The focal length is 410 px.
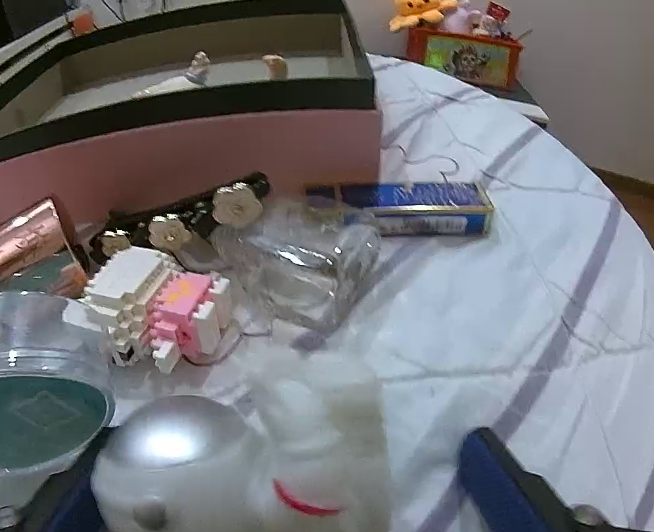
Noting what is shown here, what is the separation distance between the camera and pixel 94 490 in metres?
0.069

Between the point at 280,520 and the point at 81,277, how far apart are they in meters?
0.118

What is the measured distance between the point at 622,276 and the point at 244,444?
17.4 cm

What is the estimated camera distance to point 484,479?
8.6 cm

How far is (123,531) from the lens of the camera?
0.063 m

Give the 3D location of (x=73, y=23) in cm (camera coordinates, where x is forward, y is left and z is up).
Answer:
(100.4, 82.2, 87.2)

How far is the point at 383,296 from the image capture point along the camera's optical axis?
14.4 centimetres

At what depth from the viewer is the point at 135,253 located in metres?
0.132

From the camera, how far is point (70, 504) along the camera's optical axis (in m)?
0.061

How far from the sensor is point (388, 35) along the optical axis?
47.14 inches

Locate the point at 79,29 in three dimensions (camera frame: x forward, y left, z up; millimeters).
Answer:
(1023, 805, 846)

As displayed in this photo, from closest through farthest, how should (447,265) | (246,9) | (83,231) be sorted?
(447,265)
(83,231)
(246,9)

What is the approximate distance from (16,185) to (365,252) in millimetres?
173

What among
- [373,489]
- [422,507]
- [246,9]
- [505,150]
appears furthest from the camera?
[246,9]

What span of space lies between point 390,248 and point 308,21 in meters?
0.263

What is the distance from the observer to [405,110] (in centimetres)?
24.1

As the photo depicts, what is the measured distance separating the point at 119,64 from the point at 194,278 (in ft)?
1.053

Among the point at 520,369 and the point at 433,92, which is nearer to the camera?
the point at 520,369

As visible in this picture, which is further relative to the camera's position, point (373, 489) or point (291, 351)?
point (291, 351)

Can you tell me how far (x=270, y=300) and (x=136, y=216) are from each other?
0.068 meters

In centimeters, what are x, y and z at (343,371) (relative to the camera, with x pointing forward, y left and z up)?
(7.4, -0.3, -2.0)

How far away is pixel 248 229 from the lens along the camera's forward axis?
0.138 m
